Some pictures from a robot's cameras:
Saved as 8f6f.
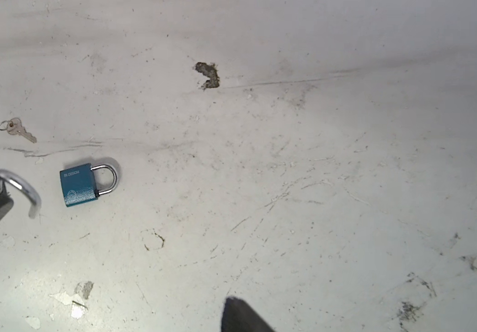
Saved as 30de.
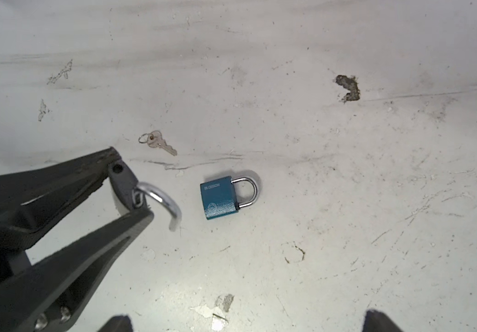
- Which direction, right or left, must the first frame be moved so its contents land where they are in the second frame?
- Right.
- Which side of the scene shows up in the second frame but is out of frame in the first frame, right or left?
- Left.
